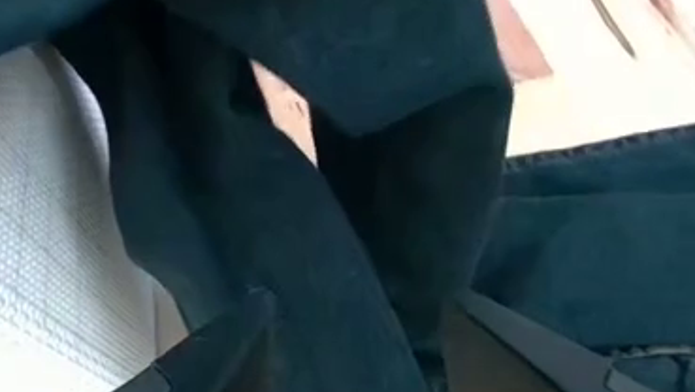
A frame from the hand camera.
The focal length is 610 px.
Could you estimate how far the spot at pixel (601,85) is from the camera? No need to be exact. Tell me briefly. Relative to the camera, the spot at pixel (601,85) sits at a depth of 40 cm.
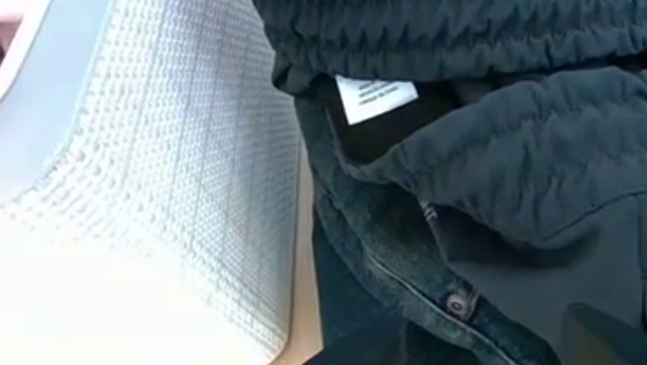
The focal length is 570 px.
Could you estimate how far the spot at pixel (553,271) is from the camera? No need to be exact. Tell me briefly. Relative to the camera, the spot at pixel (553,271) sits at a depth of 16 cm.
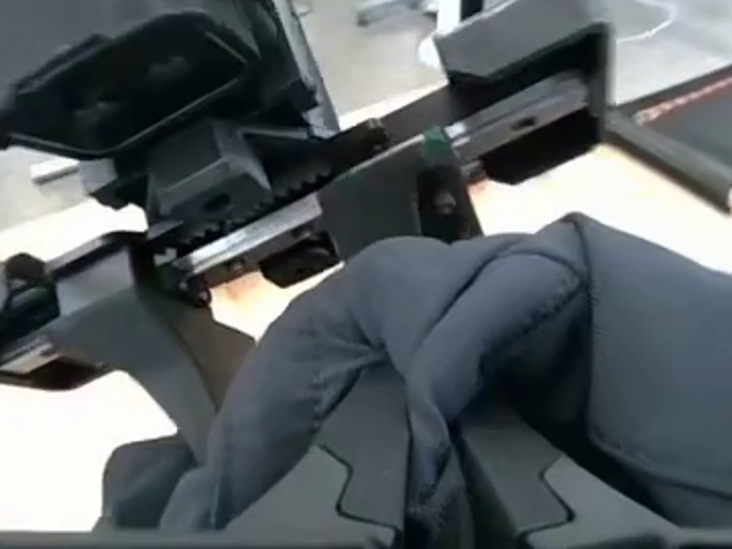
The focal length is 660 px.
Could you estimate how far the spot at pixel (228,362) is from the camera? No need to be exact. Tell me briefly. Relative to the camera, the spot at pixel (228,362) sits at a depth of 17 cm.
